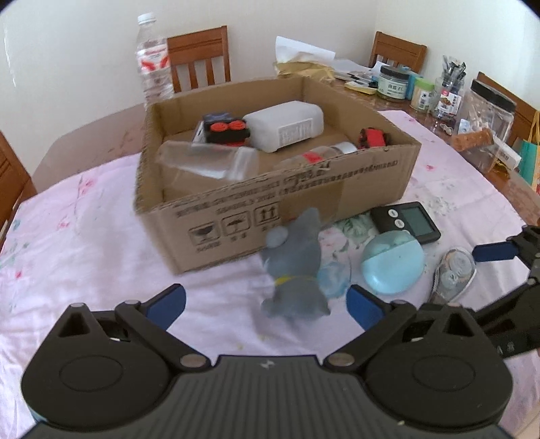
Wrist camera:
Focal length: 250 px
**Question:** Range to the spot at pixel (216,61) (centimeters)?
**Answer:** 99.4 cm

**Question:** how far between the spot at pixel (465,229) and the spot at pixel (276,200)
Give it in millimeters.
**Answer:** 229 mm

